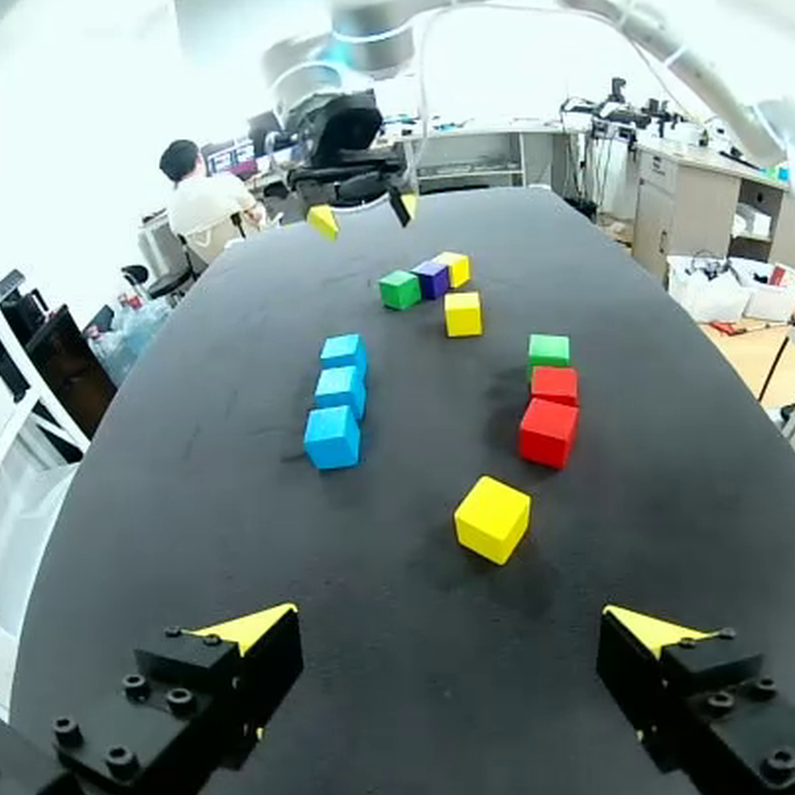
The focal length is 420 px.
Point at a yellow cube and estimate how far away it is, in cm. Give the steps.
Location: (492, 516)
Endpoints: (474, 552), (508, 487)
Size in pixels = √((508 - 474)² + (552 - 487)²) = 73 px
Actual size ≈ 4.0 cm
Distance = focal length × actual size / size in pixels = 420 × 4.0 / 73 = 23.0 cm
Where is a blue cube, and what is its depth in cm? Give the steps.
Location: (331, 441)
Endpoints: (332, 408), (332, 469)
Size in pixels = 469 - 408 = 61 px
Actual size ≈ 4.2 cm
Distance = focal length × actual size / size in pixels = 420 × 4.2 / 61 = 28.9 cm
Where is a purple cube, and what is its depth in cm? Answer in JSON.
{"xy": [435, 276], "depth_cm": 40.0}
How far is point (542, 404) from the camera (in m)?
0.262
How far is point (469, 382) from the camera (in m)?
0.328
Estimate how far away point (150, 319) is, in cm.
154.9
